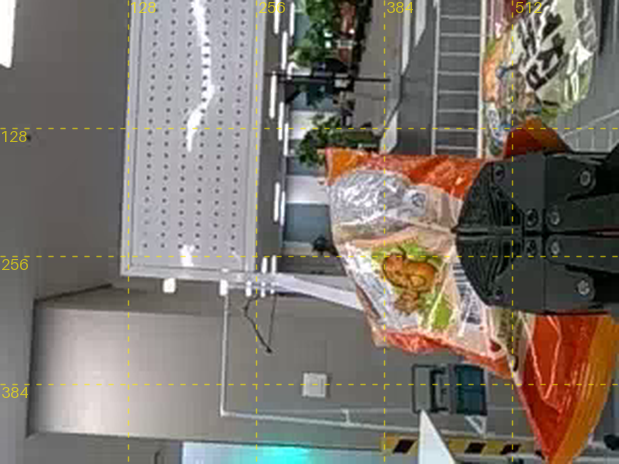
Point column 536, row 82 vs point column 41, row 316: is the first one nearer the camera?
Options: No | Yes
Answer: Yes
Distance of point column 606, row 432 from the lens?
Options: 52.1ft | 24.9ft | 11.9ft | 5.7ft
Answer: 5.7ft
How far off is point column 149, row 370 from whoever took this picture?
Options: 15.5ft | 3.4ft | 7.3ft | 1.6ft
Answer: 7.3ft
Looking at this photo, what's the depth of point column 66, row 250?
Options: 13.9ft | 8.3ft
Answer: 8.3ft
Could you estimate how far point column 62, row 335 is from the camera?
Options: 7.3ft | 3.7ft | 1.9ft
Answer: 7.3ft
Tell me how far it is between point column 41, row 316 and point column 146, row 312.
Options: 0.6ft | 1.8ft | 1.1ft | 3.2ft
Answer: 1.8ft
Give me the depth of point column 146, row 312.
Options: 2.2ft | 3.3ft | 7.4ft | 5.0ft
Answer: 7.4ft
